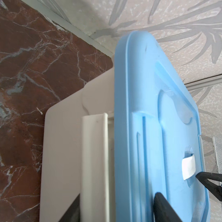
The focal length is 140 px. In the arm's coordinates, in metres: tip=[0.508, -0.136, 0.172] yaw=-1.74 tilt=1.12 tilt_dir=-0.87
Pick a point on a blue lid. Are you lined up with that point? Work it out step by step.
Blue lid: at (148, 106)
Spot straight below the gripper: (119, 201)
Gap right in the image ≈ 0.001 m
Gap up in the image ≈ 0.059 m
Image right, in the arm's axes = (cos(yaw), sin(yaw)) = (cos(-1.74), sin(-1.74)) = (-0.168, -0.986)
Image up, in the arm's axes = (-sin(yaw), cos(yaw)) = (0.986, -0.168)
Move = gap right × image right + gap up × image up = 0.001 × (-0.168, -0.986) + 0.059 × (0.986, -0.168) = (0.058, -0.011) m
Target = tip + move = (0.508, -0.136) + (0.058, -0.011) = (0.566, -0.147) m
Distance to move = √(0.058² + (-0.011)²) = 0.059 m
Lined up (within 0.02 m)? 0.059 ≥ 0.02, so no
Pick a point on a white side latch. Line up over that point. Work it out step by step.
White side latch: at (95, 159)
Spot straight below the gripper: (119, 201)
Gap right in the image ≈ -0.024 m
Gap up in the image ≈ 0.025 m
Image right, in the arm's axes = (cos(yaw), sin(yaw)) = (cos(-1.74), sin(-1.74)) = (-0.168, -0.986)
Image up, in the arm's axes = (-sin(yaw), cos(yaw)) = (0.986, -0.168)
Move = gap right × image right + gap up × image up = -0.024 × (-0.168, -0.986) + 0.025 × (0.986, -0.168) = (0.029, 0.019) m
Target = tip + move = (0.508, -0.136) + (0.029, 0.019) = (0.537, -0.117) m
Distance to move = √(0.029² + 0.019²) = 0.035 m
Lined up before moving (within 0.02 m)? 0.035 ≥ 0.02, so no
